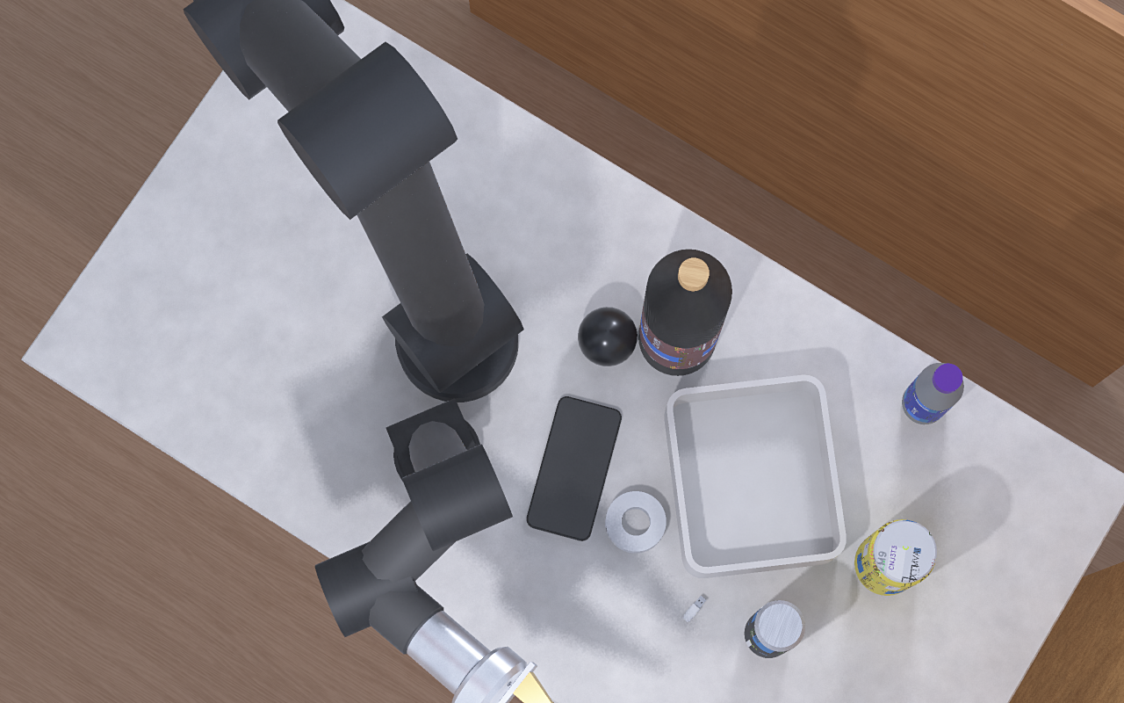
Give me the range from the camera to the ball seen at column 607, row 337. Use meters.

2.28 m.

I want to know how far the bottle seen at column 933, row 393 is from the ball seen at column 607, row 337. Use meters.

0.36 m.

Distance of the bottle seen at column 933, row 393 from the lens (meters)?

2.20 m.

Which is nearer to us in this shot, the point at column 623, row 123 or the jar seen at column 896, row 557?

The jar seen at column 896, row 557.

